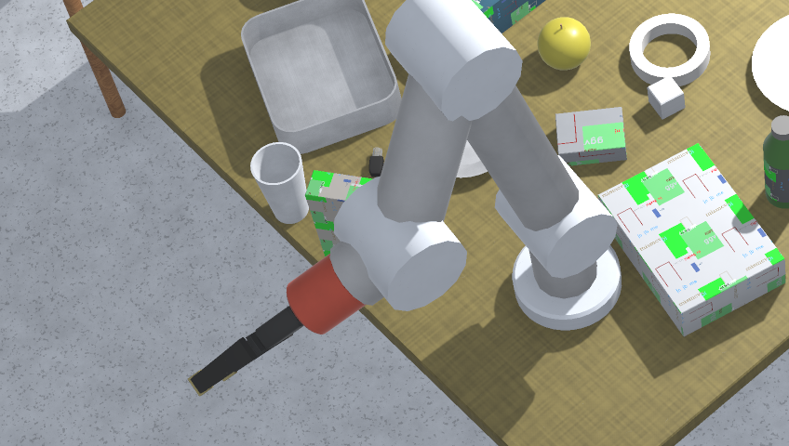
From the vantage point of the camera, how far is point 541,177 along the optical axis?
296.4cm

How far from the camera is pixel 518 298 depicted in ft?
10.589

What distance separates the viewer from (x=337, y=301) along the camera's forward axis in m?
2.830

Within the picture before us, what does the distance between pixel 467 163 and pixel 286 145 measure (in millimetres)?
253

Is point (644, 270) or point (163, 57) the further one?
point (163, 57)

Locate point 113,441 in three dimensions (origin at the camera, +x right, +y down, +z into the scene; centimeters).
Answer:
(-46.6, 36.3, 414.7)

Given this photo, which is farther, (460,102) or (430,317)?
(430,317)

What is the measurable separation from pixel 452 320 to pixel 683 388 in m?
0.318

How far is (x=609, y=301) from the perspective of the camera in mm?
3207

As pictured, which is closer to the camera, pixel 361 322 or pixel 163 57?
pixel 163 57

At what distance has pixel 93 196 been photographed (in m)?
4.429

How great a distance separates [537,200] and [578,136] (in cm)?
36.9

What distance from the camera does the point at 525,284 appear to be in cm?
322.8

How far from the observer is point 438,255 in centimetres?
277.9

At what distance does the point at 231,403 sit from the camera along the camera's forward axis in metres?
4.152

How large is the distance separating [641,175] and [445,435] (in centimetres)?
92.4

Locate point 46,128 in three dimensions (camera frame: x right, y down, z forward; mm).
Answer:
(-630, -171, 4528)

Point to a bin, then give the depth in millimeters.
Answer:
(321, 72), 3508 millimeters

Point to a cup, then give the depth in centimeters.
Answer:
(281, 180), 337.5 centimeters
